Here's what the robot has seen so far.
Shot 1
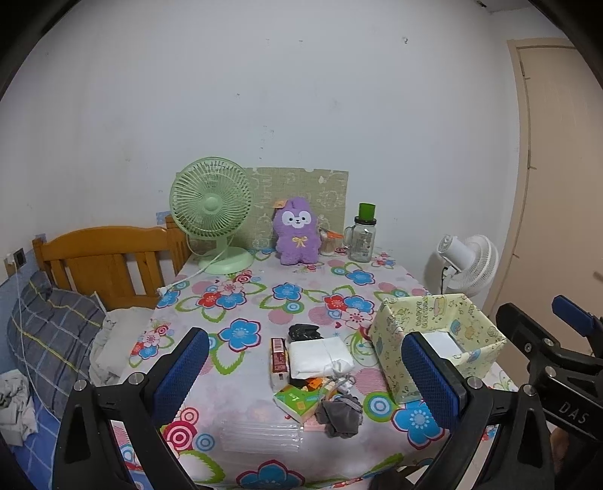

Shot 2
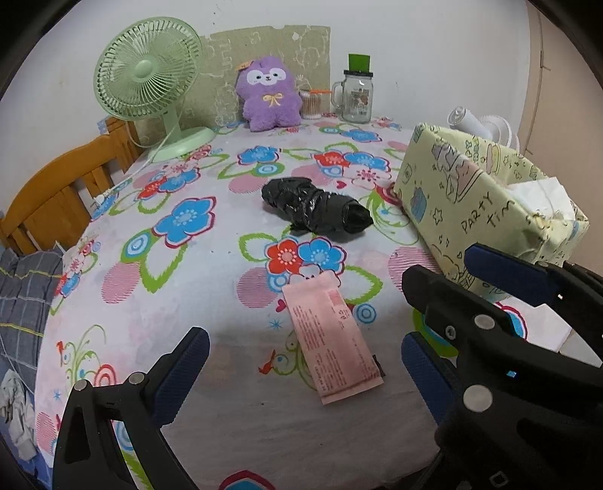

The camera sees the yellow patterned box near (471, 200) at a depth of 12.7 centimeters.
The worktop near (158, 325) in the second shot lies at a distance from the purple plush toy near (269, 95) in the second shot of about 48.7 centimeters.
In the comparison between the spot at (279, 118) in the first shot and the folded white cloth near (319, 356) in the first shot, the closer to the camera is the folded white cloth near (319, 356) in the first shot.
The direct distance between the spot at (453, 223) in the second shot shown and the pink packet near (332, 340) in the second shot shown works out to 12.8 centimeters.
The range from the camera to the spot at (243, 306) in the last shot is 16.8 centimeters.
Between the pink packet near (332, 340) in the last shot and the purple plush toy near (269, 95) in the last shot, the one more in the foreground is the pink packet.
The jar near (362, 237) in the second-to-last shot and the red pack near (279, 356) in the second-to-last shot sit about 50.5 centimeters from each other.
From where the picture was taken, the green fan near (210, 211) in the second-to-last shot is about 51.3 centimeters away.
